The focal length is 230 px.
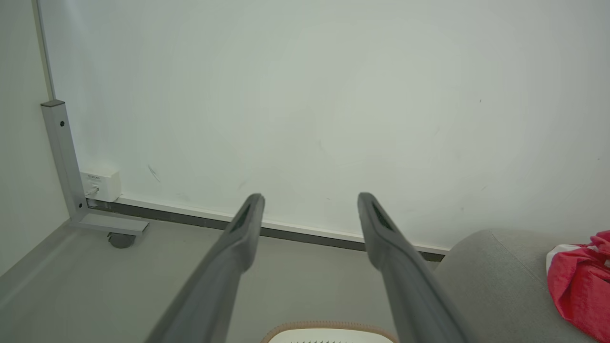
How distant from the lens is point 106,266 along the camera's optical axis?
579 mm

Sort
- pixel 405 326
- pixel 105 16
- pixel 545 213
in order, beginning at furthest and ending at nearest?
1. pixel 545 213
2. pixel 105 16
3. pixel 405 326

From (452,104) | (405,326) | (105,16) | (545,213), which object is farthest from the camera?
(545,213)

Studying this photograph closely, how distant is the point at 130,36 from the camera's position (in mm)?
520

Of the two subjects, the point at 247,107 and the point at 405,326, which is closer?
the point at 405,326

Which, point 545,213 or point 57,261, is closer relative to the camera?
point 57,261

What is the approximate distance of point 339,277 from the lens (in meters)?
0.743

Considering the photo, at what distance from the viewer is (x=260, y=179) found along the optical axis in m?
0.713

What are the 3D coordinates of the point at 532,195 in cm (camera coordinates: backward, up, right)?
(-79.0, -4.7, 80.2)

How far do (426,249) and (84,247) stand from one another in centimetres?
110.4

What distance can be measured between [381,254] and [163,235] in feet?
2.631

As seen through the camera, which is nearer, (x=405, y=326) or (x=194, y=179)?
(x=405, y=326)

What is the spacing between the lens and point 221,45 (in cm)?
54.0

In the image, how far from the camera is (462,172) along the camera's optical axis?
2.415ft

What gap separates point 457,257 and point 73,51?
1101mm

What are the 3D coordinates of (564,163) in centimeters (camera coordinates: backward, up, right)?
(-73.2, 6.5, 86.5)

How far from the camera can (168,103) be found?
59.5cm

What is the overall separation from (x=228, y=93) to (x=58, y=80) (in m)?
0.437

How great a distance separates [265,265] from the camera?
2.342ft

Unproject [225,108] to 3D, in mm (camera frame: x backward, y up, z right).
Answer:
(-609, 196, -213)

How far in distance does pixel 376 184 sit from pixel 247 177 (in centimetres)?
40.4

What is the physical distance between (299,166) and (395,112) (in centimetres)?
31.0

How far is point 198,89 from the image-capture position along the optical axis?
0.583 meters
